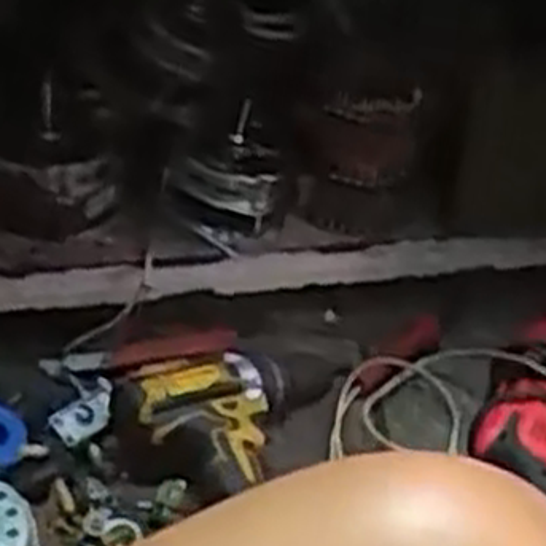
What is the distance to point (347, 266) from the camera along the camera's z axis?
119.7 centimetres

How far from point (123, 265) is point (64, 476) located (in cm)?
21.9

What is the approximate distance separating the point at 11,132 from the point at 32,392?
0.829 feet

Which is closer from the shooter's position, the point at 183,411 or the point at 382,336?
the point at 183,411

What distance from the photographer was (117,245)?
44.06 inches

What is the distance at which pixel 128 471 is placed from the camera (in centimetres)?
101.0

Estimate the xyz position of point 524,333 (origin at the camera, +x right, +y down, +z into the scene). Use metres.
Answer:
(0.221, 0.052, 1.124)

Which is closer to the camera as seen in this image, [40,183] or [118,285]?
[40,183]

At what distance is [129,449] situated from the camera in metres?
1.010

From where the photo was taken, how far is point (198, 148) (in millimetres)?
1096

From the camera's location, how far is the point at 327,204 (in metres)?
1.159

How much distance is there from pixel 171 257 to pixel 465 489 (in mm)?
809

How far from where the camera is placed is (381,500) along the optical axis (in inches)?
15.06

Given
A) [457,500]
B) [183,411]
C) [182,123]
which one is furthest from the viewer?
[182,123]

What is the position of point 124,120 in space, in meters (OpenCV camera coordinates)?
(-0.135, -0.139, 1.131)

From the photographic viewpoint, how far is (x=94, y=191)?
106.5cm

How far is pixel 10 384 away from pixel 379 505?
2.415ft

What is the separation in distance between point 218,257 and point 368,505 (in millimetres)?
785

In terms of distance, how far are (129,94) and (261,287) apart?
0.226 metres

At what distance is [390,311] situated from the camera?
1191 millimetres

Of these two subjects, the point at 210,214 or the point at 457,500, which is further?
the point at 210,214

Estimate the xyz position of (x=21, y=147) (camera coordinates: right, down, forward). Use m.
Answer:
(-0.236, -0.118, 1.161)

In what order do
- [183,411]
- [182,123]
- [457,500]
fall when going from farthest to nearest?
[182,123], [183,411], [457,500]
